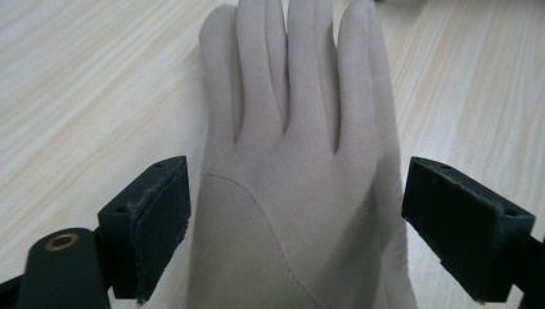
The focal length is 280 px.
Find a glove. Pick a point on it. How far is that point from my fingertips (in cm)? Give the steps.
Where the fingertips would meet: at (296, 173), depth ≈ 11.4 cm
Glove: at (302, 193), depth ≈ 10.2 cm
Ahead = object depth − fingertip depth = 10.2 − 11.4 = -1.2 cm
Right of the fingertips ≈ 0.1 cm
Down from the fingertips ≈ 0.7 cm
Distance = √(ahead² + right² + down²) = √((-1.2)² + 0.1² + 0.7²) = 1.4 cm
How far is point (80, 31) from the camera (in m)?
0.17
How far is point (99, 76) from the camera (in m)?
0.16
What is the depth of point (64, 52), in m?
0.16
